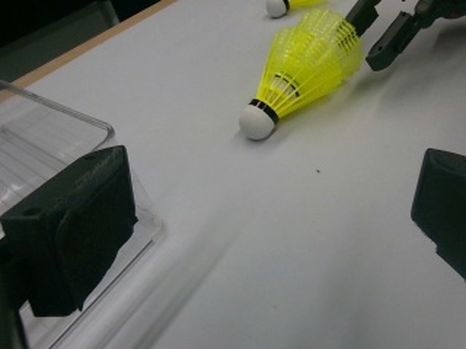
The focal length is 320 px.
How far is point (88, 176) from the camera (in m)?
0.077
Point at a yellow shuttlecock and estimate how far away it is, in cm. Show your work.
Pixel: (315, 50)
Edges: (272, 43), (313, 101)
Size in the image = √((313 − 272)² + (101 − 43)²) = 71 px
Real size ≈ 5.7 cm
Distance = focal length × real size / size in the image = 320 × 5.7 / 71 = 25.7 cm
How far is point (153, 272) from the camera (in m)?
0.181
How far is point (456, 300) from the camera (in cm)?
14.5
